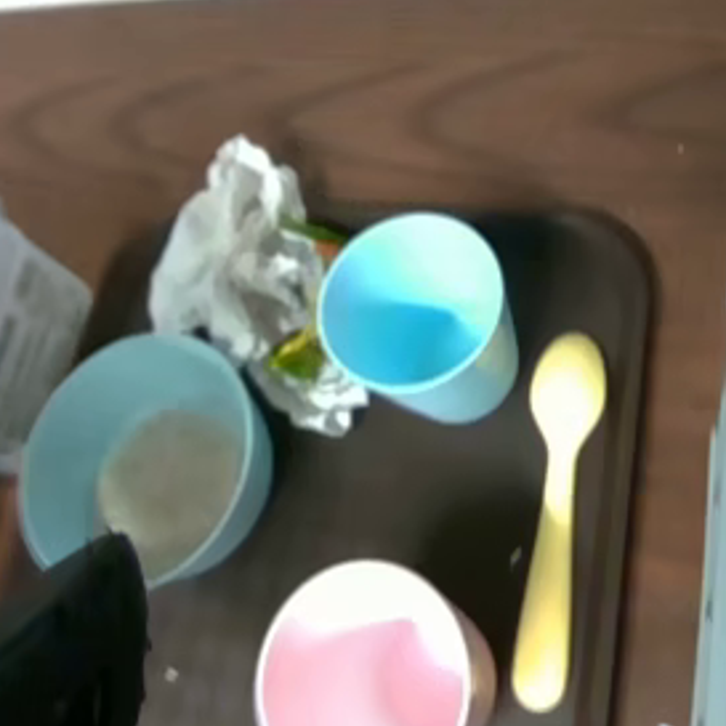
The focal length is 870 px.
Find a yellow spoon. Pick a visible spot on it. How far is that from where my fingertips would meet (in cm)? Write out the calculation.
Where the fingertips would meet: pixel (465, 605), depth ≈ 9.5 cm
Yellow spoon: pixel (567, 389), depth ≈ 39.2 cm
Ahead = object depth - fingertip depth = 39.2 - 9.5 = 29.7 cm
Right of the fingertips ≈ 4.6 cm
Down from the fingertips ≈ 1.1 cm
Straight-line distance = √(ahead² + right² + down²) = √(29.7² + 4.6² + 1.1²) = 30.1 cm
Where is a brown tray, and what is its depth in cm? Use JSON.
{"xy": [413, 493], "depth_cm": 39.8}
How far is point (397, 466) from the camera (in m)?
0.405
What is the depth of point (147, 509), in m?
0.422
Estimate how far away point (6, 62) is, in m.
0.606
